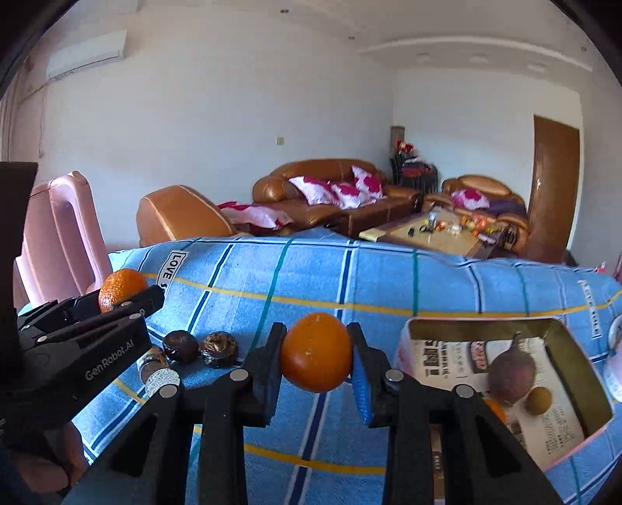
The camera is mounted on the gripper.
Checking: how far is pixel (373, 147) from my camera right now?
(A) 3.46 metres (B) 11.74 metres (C) 6.38 metres (D) 21.62 metres
Answer: (A)
Checking: how far is pixel (325, 196) from my camera right now?
(A) 1.03 metres (B) 2.12 metres
Answer: (B)
Checking: how far is pixel (156, 234) from my camera right now?
(A) 0.30 metres (B) 0.67 metres (C) 1.00 metres (D) 0.45 metres
Answer: (C)
Checking: how far is pixel (421, 209) from my camera right now?
(A) 0.76 metres (B) 1.52 metres (C) 3.01 metres
Answer: (C)
Checking: how far is pixel (352, 157) from my camera right now?
(A) 4.64 metres (B) 3.21 metres (C) 2.22 metres
Answer: (B)
Checking: how far is pixel (221, 97) from my camera right now?
(A) 2.60 metres (B) 1.76 metres (C) 3.84 metres
Answer: (B)
